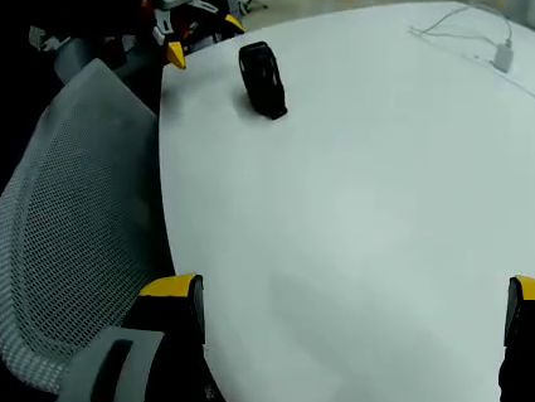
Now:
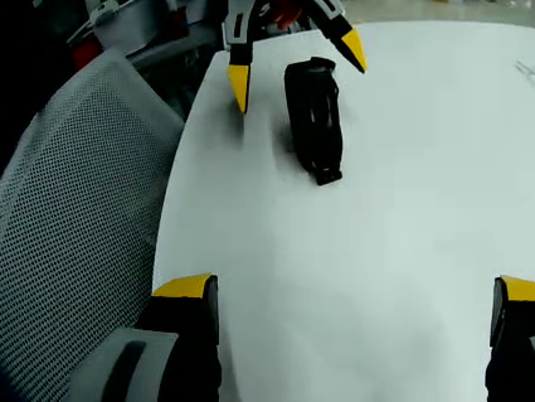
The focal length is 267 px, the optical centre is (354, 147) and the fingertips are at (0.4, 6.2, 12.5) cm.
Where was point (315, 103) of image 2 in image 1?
[265, 64]
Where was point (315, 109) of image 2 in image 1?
[265, 67]
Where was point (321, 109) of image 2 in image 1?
[269, 67]
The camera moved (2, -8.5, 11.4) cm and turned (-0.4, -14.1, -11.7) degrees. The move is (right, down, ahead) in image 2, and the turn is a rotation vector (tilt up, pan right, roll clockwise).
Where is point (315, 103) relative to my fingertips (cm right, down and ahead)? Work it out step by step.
Same point in image 1: (265, 64)
Lens distortion: too large to triangulate
Estimated depth ~ 22.1 cm
Right of the camera = (x - centre x) * depth / focal length = (315 - 354) * 22.1 / 267 = -3.2 cm
Down from the camera = (y - centre y) * depth / focal length = (103 - 147) * 22.1 / 267 = -3.6 cm
Offset = (right, down, depth) - fingertips = (-3.2, -3.6, 22.1) - (0.4, 6.2, 12.5) = (-3.6, -9.8, 9.6) cm
Between the fingers? no
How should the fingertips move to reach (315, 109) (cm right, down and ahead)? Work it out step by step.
Same point in image 1: (265, 67)
Lens distortion: too large to triangulate
Estimated depth ~ 22.2 cm
Right of the camera = (x - centre x) * depth / focal length = (315 - 354) * 22.2 / 267 = -3.2 cm
Down from the camera = (y - centre y) * depth / focal length = (109 - 147) * 22.2 / 267 = -3.2 cm
Offset = (right, down, depth) - fingertips = (-3.2, -3.2, 22.2) - (0.4, 6.2, 12.5) = (-3.6, -9.4, 9.7) cm
Between the fingers? no
